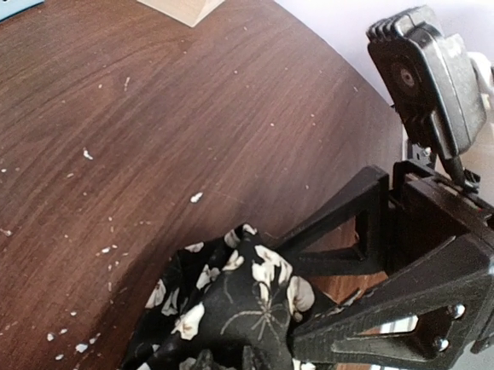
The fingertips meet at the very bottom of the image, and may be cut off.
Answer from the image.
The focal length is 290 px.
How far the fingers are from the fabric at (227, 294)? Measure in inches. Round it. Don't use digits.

one inch

